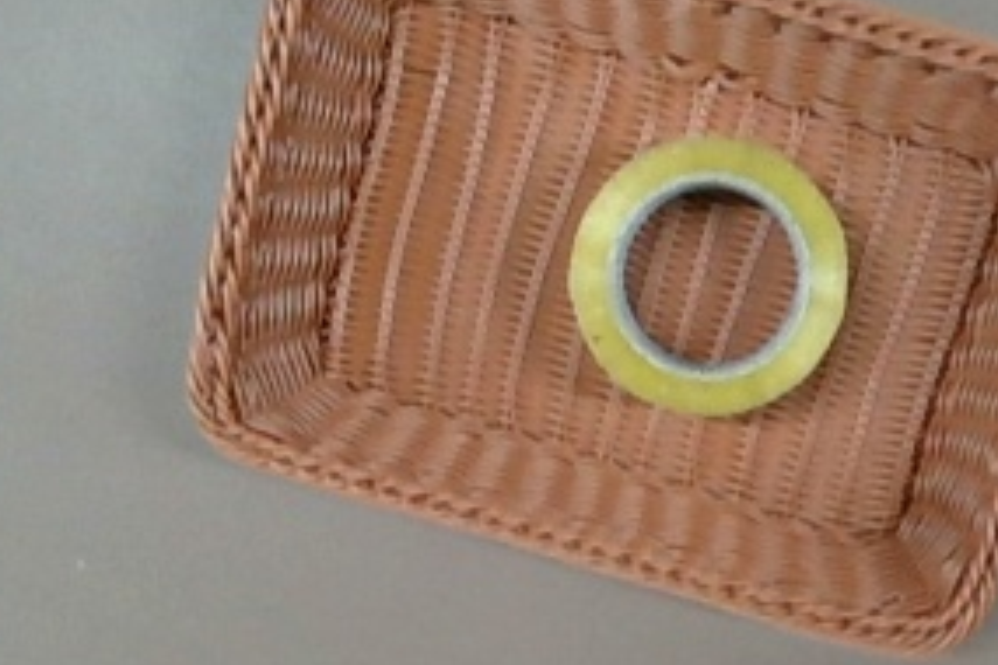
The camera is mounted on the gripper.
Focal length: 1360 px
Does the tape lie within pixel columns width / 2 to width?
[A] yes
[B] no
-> A
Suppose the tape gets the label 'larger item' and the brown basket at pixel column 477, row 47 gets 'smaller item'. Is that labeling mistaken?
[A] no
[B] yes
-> B
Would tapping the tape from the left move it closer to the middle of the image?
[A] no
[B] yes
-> A
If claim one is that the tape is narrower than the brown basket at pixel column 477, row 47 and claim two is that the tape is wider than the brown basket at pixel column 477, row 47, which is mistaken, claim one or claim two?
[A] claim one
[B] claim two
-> B
